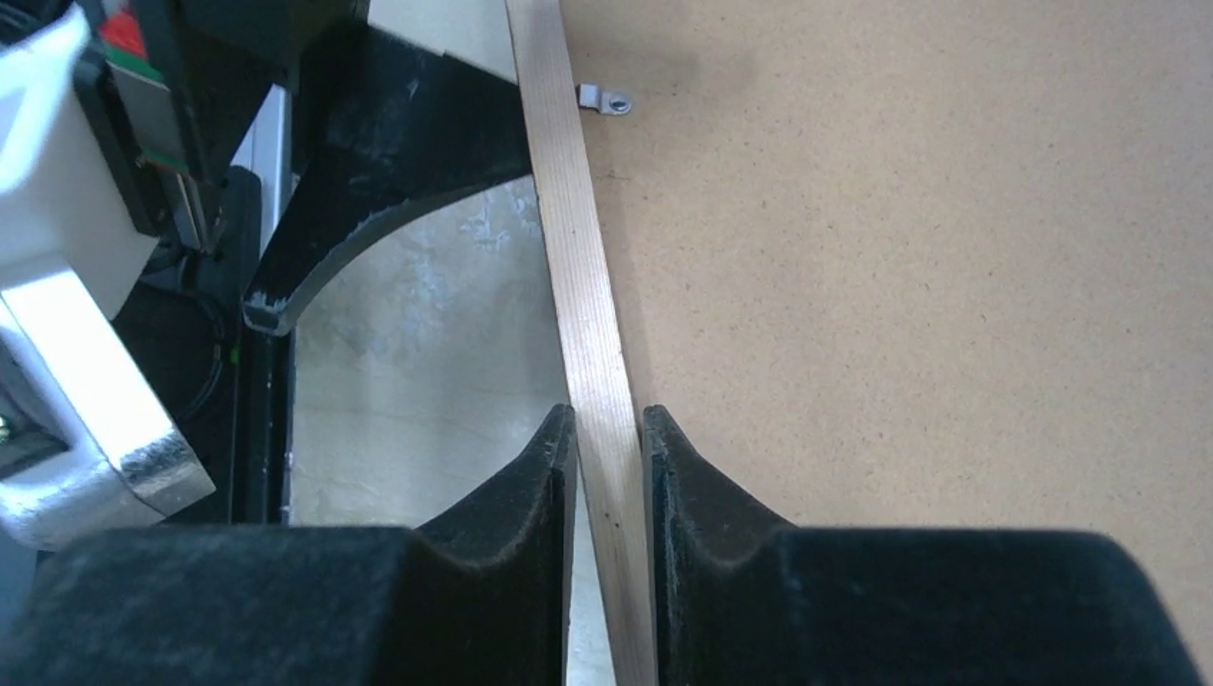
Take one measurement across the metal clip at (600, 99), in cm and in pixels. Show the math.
Real span ≈ 1.6 cm
Edges: (576, 92), (630, 108)
Span in the image = √((630 - 576)² + (108 - 92)²) = 56 px
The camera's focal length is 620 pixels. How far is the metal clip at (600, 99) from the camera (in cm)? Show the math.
Depth = focal length · real span / span in the image = 620 · 1.6 / 56 = 17.7 cm
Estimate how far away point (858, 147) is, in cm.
18.8
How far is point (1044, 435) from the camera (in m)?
0.187
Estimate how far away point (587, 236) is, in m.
0.160
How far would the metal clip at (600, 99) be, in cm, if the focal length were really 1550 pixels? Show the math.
Depth = focal length · real span / span in the image = 1550 · 1.6 / 56 = 44.3 cm
